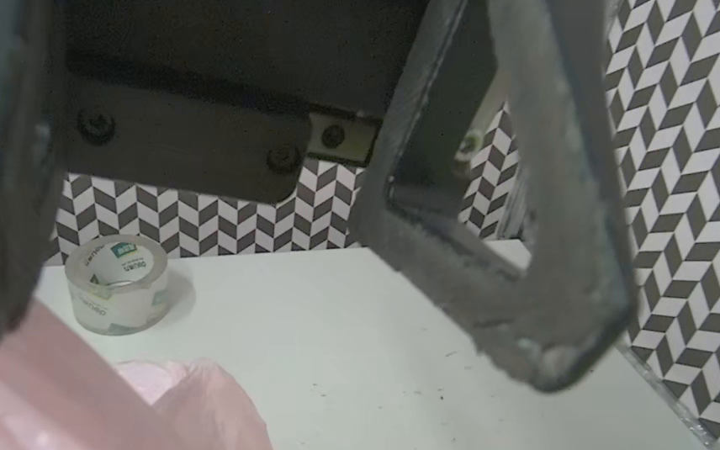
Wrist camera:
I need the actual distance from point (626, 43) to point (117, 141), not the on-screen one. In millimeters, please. Roughly 717 millimeters.
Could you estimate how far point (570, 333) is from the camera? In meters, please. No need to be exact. Roughly 0.07 meters.
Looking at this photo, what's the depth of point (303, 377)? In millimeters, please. Roughly 535 millimeters.
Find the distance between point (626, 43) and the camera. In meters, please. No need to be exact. Roughly 0.73 meters.
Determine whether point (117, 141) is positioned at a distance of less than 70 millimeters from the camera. No.
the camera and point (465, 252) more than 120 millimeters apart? No.
